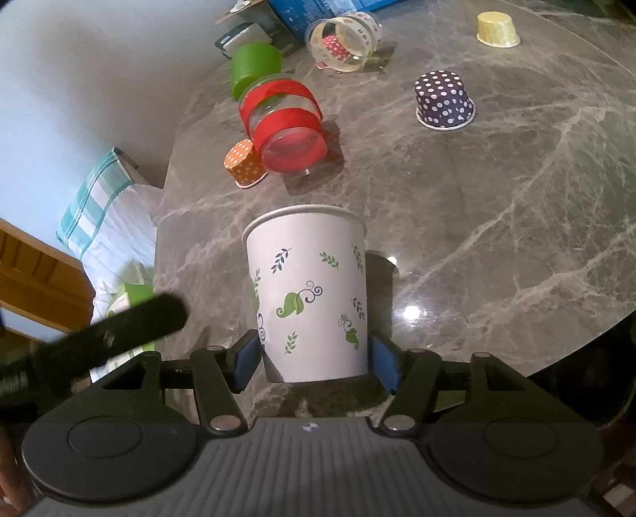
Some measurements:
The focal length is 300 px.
Operator: In this photo, which way must the white paper cup @ (x=308, y=294) travel vertically to reach the green cup @ (x=254, y=64): up or down?
Robot: up
Operator: width of the white paper cup @ (x=308, y=294) more than 8.1 centimeters? (Y/N)
Robot: N
Operator: Horizontal direction for moving the green cup @ (x=254, y=64) to the dark dotted cup @ (x=443, y=101)? (left/right)
Robot: right
Operator: Seen from the camera, does the dark dotted cup @ (x=443, y=101) appear farther or closer than the orange dotted cup @ (x=242, y=163)?
Robot: closer
Operator: left or right: which way does the dark dotted cup @ (x=443, y=101) go to reach the orange dotted cup @ (x=242, y=163)?
Robot: left
Operator: Seen from the camera, does the dark dotted cup @ (x=443, y=101) appear closer or farther than the green cup @ (x=254, y=64)?
Robot: closer
Operator: what's the camera-frame offset from the white paper cup @ (x=308, y=294) to the orange dotted cup @ (x=242, y=163) (left/right, up/down, forward/back)?
Robot: 6.5 centimeters to the left, 10.7 centimeters up and 13.9 centimeters forward
